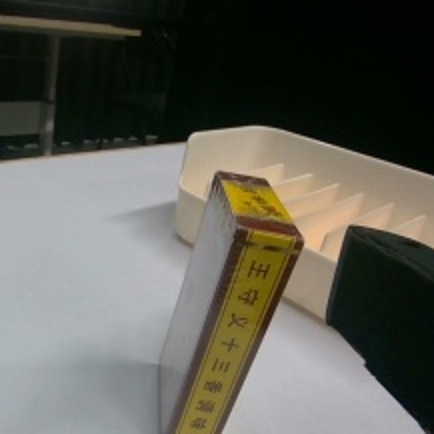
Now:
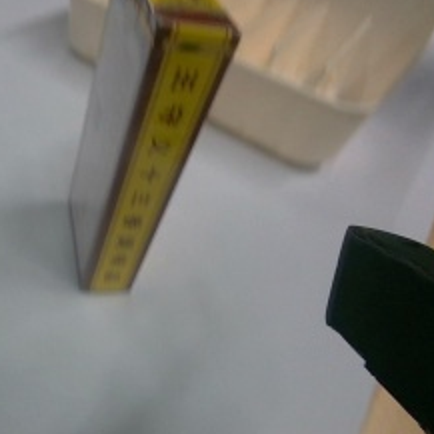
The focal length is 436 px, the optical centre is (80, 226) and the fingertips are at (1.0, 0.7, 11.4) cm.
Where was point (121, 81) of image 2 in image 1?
[209, 265]
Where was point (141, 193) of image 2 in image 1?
[222, 360]
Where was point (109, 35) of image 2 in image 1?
[203, 229]
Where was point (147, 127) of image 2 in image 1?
[227, 303]
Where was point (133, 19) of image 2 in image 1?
[220, 220]
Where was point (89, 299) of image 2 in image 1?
out of view
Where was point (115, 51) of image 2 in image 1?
[206, 242]
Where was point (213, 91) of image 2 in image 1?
[283, 281]
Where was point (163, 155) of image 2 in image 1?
[241, 329]
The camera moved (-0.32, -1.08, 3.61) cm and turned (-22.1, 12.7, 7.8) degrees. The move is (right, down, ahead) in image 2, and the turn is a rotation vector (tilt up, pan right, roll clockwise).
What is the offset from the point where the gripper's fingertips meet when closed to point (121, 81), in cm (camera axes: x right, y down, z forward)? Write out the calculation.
Match in image 1: (209, 265)
Lens distortion: small
With the camera's turn undone = (209, 265) rotated by (22.1, -12.7, -7.8) degrees = (104, 83)
Shift in x = 104 - 121 = -17 px
Pixels from centre = 104 - 80 = 24 px
Depth = (focal length · move right - pixels from centre · move ahead) / shift = (436 · (-0.32) - 24 · 3.61) / (-17) = (-139.52 - 86.64) / (-17) = -226.16 / (-17) = 13.3 cm
Right of the camera = (x - centre x) · depth / focal length = (121 - 80) · 13.3 / 436 = 1.3 cm
Down from the camera = (y - centre y) · depth / focal length = (81 - 226) · 13.3 / 436 = -4.4 cm
Offset = (right, down, depth) - fingertips = (1.3, -4.4, 13.3) - (1.0, 0.7, 11.4) = (0.3, -5.1, 1.9) cm
Between the fingers? no
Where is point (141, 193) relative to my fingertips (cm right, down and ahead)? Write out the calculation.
Match in image 1: (222, 360)
Lens distortion: small
With the camera's turn undone = (222, 360) rotated by (22.1, -12.7, -7.8) degrees = (121, 173)
Shift in x = 121 - 141 = -20 px
Pixels from centre = 121 - 80 = 41 px
Depth = (focal length · move right - pixels from centre · move ahead) / shift = (436 · (-0.32) - 41 · 3.61) / (-20) = (-139.52 - 148.01) / (-20) = -287.53 / (-20) = 14.4 cm
Right of the camera = (x - centre x) · depth / focal length = (141 - 80) · 14.4 / 436 = 2.0 cm
Down from the camera = (y - centre y) · depth / focal length = (193 - 226) · 14.4 / 436 = -1.1 cm
Offset = (right, down, depth) - fingertips = (2.0, -1.1, 14.4) - (1.0, 0.7, 11.4) = (1.0, -1.8, 3.0) cm
Between the fingers? no
